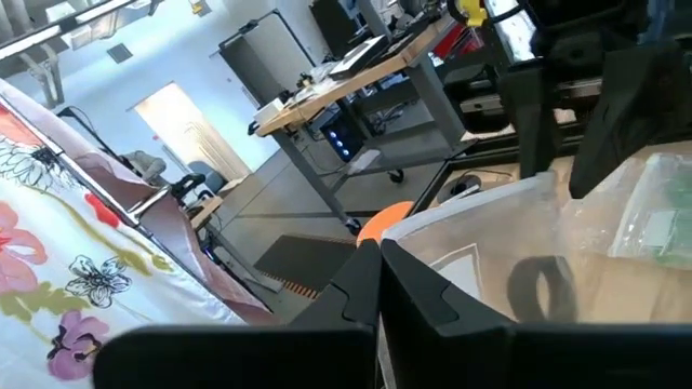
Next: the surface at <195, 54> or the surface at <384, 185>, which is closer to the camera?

The surface at <384, 185>.

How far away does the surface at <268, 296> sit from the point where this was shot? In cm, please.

263 centimetres.

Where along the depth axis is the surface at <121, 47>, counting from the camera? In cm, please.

475 centimetres.

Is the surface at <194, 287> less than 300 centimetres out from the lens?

Yes.

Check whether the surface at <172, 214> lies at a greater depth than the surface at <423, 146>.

No.

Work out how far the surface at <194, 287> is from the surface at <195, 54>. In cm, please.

498 centimetres.

